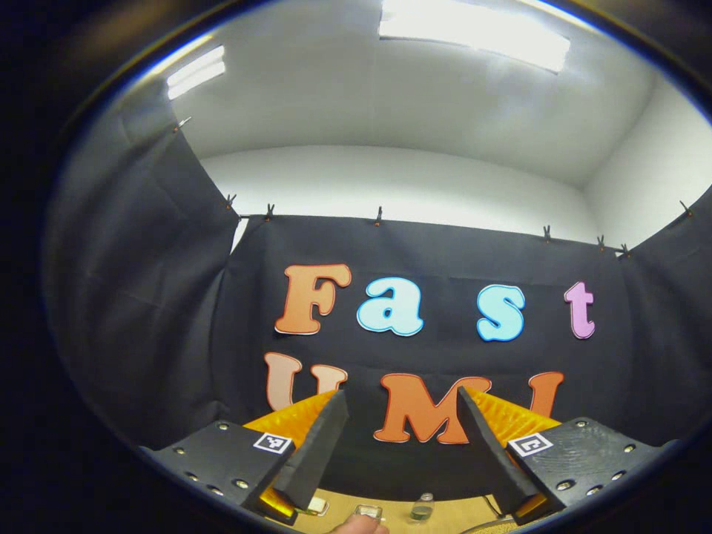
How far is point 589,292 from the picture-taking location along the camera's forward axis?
527 mm

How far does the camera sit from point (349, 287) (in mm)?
729

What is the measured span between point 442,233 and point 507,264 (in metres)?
0.255

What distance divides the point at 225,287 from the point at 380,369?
616mm

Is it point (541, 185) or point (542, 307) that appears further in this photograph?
point (541, 185)

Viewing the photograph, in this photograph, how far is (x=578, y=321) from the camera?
1.621ft

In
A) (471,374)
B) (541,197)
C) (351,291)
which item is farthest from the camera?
(541,197)

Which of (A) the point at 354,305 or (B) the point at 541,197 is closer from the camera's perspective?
(A) the point at 354,305

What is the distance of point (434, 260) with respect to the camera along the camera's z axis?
72.4cm

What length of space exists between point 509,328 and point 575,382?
357 millimetres

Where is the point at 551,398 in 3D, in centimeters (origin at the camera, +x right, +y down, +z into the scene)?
(56.3, 46.6, 42.4)

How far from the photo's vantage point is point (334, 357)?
634mm

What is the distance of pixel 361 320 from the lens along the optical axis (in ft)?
2.195

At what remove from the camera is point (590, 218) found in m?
1.239

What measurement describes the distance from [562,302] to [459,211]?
1.023 metres

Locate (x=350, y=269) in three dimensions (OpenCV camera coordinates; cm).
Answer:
(-1.9, 0.9, 76.5)

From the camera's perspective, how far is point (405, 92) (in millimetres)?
1230

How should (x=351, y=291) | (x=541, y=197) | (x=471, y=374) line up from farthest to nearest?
(x=541, y=197) → (x=351, y=291) → (x=471, y=374)

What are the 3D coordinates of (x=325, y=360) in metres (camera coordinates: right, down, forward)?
(-0.099, 0.303, 0.633)

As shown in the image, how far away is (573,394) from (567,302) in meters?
0.371

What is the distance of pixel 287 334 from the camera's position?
0.684 m

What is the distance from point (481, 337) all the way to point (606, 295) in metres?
0.589

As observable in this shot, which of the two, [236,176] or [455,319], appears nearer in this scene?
[455,319]
